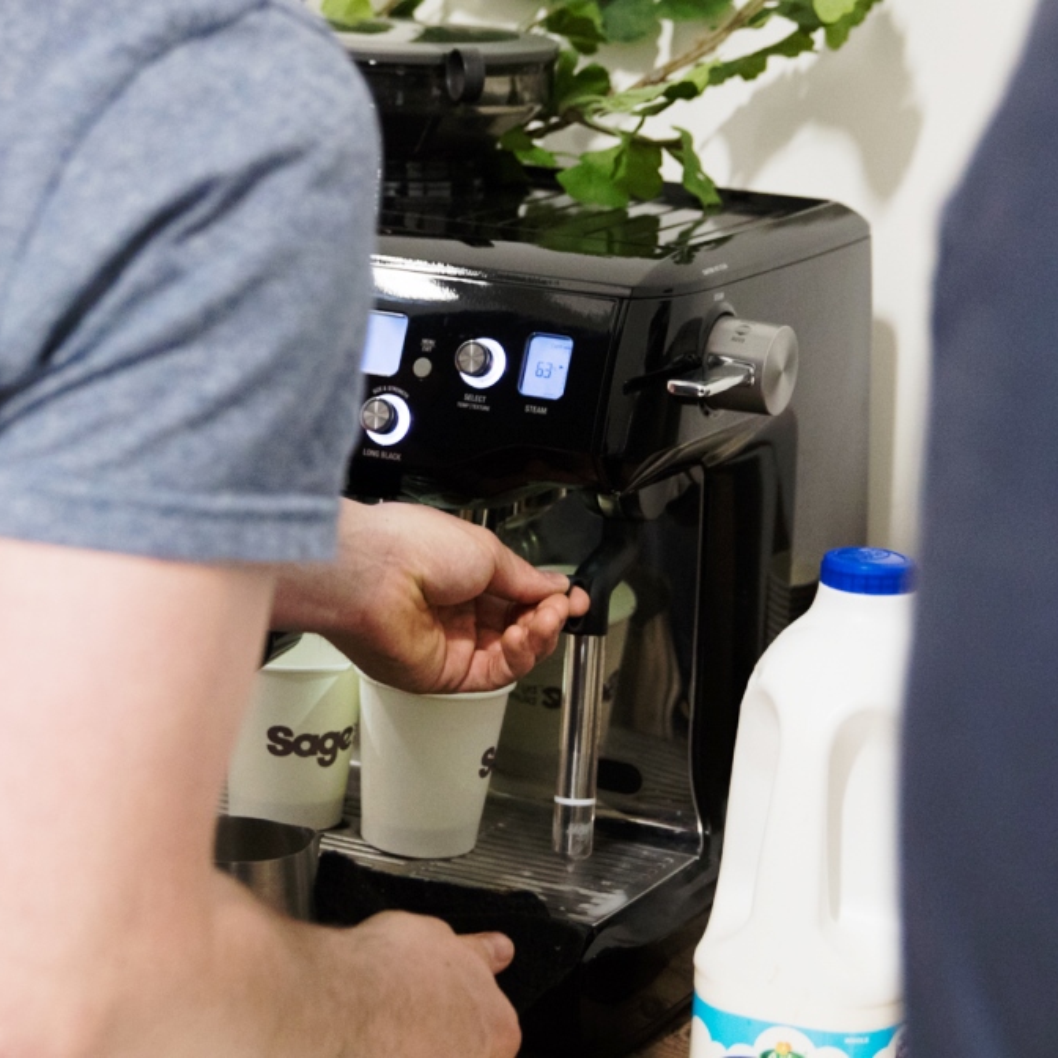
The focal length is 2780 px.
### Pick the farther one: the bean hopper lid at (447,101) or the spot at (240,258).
the bean hopper lid at (447,101)

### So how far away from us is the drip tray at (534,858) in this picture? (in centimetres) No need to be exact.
approximately 143 cm

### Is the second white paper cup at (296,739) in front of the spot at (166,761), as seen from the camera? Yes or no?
no

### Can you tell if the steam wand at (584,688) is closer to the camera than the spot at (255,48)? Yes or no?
no

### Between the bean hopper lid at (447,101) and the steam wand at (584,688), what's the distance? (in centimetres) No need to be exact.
approximately 31 cm

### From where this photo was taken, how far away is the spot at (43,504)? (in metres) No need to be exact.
approximately 0.92 m

